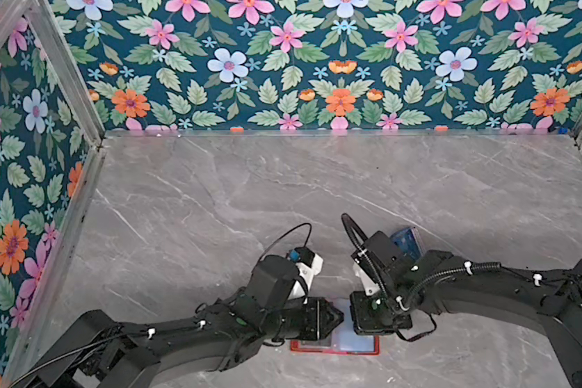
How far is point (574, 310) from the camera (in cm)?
49.4
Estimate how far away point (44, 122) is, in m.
1.073
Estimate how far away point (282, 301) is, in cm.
73.4
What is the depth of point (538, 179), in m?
1.148
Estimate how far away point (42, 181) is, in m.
1.063
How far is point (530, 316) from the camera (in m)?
0.538
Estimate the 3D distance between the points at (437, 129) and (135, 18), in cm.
72.9
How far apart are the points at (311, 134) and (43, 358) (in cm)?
86.3
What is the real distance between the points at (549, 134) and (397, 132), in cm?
37.2
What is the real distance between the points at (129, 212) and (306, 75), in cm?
49.1
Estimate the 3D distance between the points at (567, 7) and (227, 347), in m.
0.911
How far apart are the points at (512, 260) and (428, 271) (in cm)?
41.6
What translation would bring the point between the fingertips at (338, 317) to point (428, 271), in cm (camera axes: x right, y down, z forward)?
11.1, -11.7, -20.6
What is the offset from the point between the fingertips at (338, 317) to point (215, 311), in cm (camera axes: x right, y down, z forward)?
-17.3, -6.5, -21.2
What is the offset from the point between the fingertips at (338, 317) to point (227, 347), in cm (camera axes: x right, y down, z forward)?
-15.1, -3.0, -25.0
